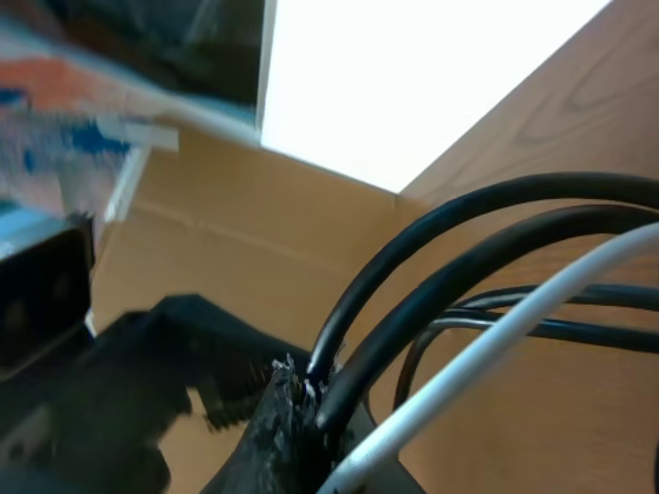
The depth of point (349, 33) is 0.621 m.
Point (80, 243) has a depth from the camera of 0.150 m.
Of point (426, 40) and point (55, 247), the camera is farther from point (426, 40).
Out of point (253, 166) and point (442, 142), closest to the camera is point (442, 142).
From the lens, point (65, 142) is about 0.984 m away.
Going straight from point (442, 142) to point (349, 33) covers 0.287 m.
